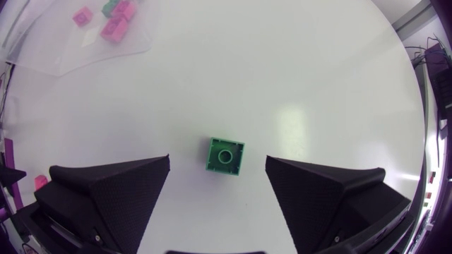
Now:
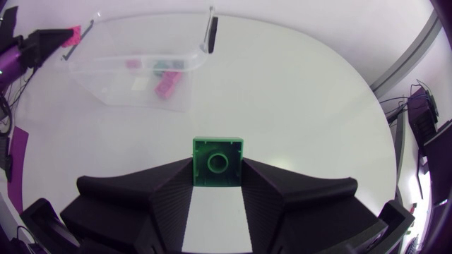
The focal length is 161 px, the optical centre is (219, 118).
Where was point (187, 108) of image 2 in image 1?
[146, 46]
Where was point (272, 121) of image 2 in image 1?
[286, 48]
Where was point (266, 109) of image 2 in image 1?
[274, 31]
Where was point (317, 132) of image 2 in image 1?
[352, 69]
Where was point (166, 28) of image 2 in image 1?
out of view
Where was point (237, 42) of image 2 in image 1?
out of view
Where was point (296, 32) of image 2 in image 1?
out of view
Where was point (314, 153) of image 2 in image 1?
[353, 99]
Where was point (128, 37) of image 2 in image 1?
out of view
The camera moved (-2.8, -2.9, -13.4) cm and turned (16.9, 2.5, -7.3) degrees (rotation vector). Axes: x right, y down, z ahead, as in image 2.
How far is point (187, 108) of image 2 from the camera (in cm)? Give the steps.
Same point in image 1: (146, 46)
Lens distortion: too large to triangulate
Depth ~ 33.4 cm
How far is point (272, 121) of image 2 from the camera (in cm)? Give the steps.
Same point in image 1: (286, 48)
Lens distortion: too large to triangulate
Depth ~ 34.0 cm
